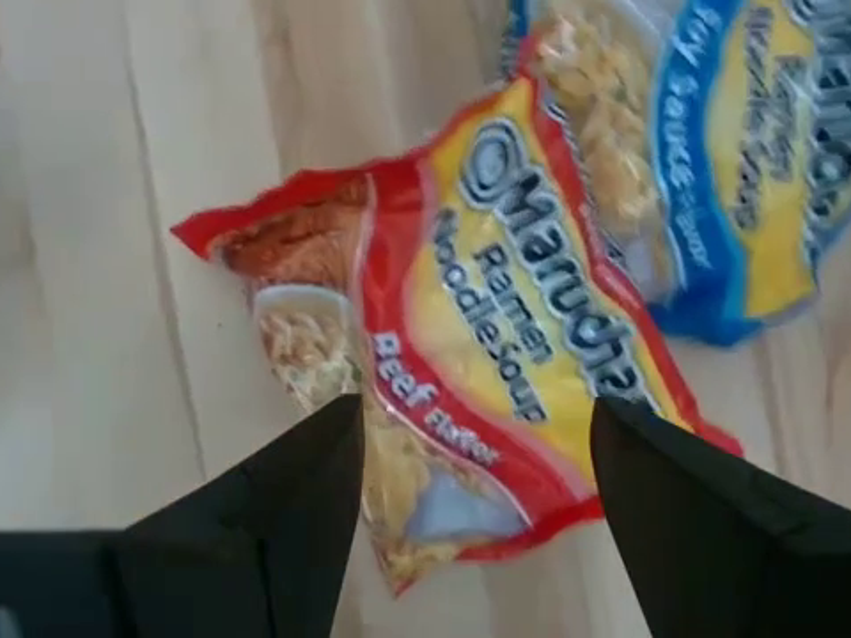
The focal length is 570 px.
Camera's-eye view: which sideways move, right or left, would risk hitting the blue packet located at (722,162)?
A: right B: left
A
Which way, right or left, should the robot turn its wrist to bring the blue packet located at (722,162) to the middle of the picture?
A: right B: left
A
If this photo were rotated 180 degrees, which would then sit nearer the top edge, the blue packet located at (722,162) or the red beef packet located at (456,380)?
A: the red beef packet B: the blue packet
A
